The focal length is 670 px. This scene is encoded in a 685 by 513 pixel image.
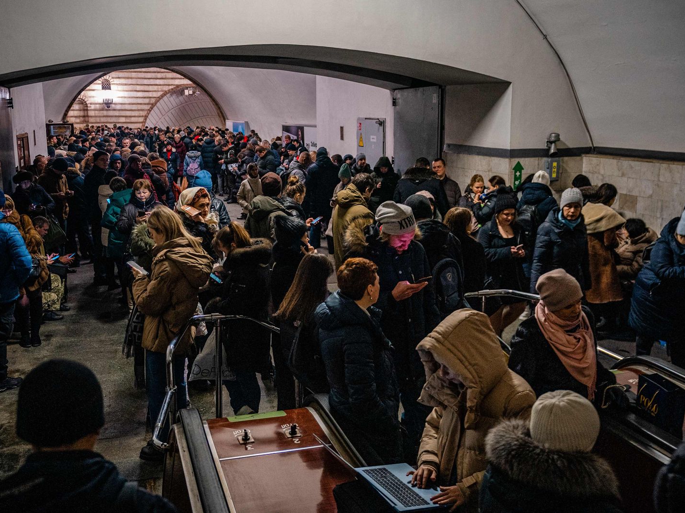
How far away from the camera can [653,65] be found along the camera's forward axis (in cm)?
795

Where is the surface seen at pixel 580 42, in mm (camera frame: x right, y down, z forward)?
(3154, -2848, 8938)

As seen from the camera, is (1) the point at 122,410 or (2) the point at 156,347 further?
(1) the point at 122,410

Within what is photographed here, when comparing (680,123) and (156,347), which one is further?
(680,123)

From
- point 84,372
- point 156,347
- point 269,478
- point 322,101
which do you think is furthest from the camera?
point 322,101

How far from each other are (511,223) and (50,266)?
524 cm

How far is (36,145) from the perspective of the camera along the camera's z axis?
15.6m

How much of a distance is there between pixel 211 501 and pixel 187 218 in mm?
4077

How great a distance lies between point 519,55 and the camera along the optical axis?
9660 millimetres

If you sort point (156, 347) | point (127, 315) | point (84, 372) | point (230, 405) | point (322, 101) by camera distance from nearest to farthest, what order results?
point (84, 372) → point (156, 347) → point (230, 405) → point (127, 315) → point (322, 101)

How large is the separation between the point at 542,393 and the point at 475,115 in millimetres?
7824

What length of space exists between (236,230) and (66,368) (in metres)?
3.51

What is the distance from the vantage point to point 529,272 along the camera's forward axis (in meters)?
7.05

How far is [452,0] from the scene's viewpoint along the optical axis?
930 centimetres

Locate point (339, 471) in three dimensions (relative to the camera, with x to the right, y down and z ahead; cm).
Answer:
(-1, 109, 341)

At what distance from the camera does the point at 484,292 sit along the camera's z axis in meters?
5.51

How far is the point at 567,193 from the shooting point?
623 centimetres

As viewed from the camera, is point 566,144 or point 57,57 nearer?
point 57,57

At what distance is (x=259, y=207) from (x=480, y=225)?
2624 millimetres

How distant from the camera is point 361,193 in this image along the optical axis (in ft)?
26.1

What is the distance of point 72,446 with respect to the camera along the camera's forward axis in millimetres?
1763

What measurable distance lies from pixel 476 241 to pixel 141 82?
3742 cm

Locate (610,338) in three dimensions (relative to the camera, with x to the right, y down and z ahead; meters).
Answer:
(2.99, 0.91, 7.52)
